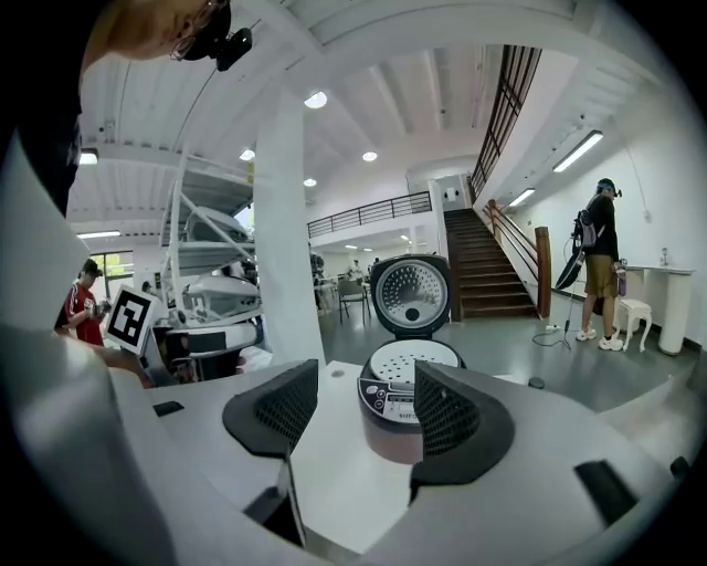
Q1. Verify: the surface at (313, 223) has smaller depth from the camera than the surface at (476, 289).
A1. No.

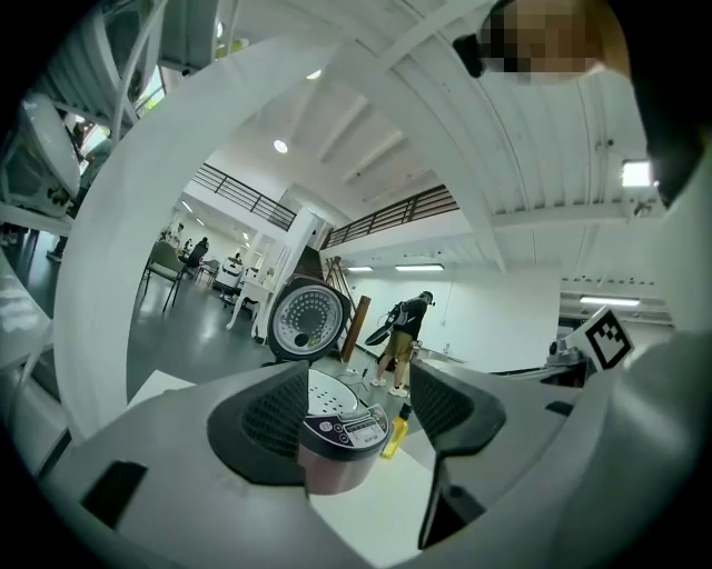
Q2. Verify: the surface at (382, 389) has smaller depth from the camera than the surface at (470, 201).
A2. No.

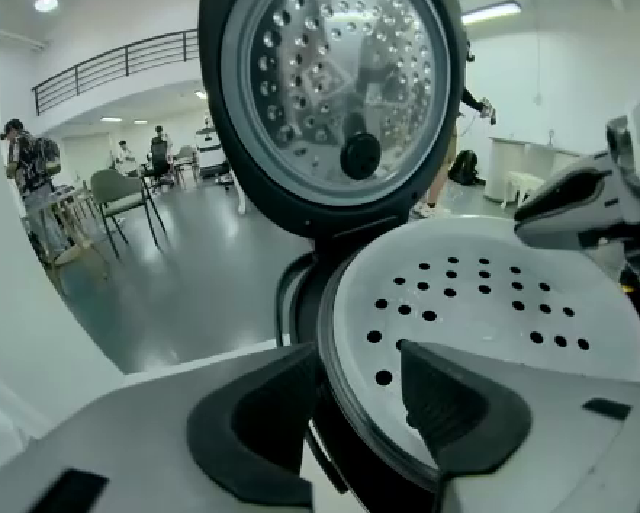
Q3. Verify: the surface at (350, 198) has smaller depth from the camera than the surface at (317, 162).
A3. No.

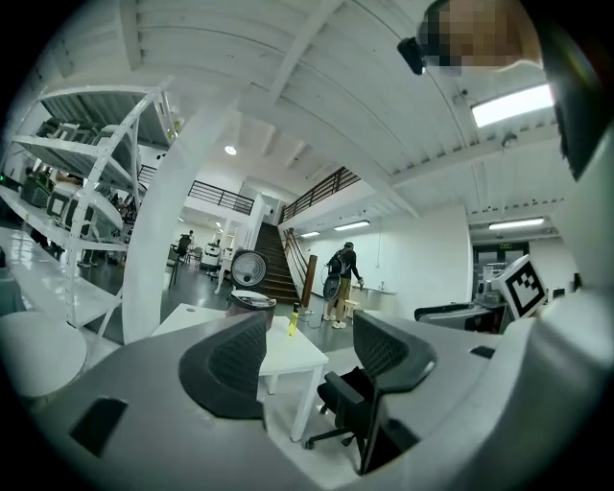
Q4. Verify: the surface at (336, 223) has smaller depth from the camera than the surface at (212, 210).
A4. Yes.

